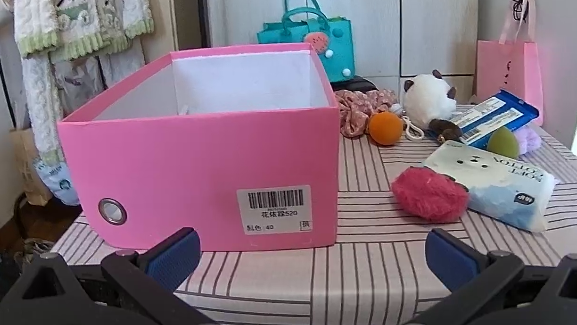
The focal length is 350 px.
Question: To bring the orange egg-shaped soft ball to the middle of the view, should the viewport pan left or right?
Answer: right

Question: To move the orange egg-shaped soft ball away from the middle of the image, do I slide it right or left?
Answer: right

